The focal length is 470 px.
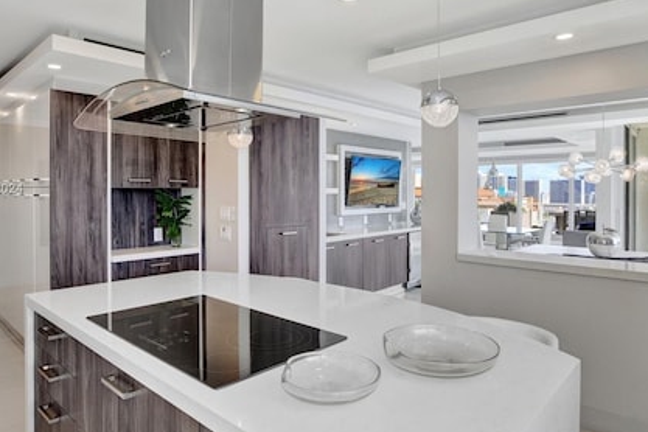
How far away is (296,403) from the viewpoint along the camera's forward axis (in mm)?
1199

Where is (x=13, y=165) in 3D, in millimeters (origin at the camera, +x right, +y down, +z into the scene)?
(-2906, -477, 4383)

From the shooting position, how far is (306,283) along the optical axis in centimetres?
269

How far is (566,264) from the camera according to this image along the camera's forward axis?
2961mm

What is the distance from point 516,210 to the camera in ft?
33.2

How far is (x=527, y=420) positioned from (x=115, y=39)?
127 inches

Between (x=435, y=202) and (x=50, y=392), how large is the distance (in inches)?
105

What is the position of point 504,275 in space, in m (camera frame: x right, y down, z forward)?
(1.22, 0.40, 3.23)

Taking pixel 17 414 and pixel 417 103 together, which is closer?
pixel 17 414

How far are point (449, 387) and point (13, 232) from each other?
4.58 metres

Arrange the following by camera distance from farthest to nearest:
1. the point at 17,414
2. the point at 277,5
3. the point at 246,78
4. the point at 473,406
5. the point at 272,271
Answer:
the point at 272,271 → the point at 17,414 → the point at 277,5 → the point at 246,78 → the point at 473,406

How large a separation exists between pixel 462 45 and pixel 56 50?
2436 millimetres

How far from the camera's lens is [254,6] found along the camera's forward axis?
5.98ft

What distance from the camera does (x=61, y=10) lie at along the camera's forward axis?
8.50 ft

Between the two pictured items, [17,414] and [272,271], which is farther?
[272,271]

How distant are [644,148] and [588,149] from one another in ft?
7.07

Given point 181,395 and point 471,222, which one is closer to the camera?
point 181,395

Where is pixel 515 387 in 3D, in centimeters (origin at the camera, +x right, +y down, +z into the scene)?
(51, 46, 130)

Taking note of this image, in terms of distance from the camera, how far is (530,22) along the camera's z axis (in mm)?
2522

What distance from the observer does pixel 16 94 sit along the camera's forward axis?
153 inches

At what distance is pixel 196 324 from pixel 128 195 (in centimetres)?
288

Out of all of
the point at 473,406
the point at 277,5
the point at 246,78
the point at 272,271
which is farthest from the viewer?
the point at 272,271

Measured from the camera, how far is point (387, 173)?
6.91 m
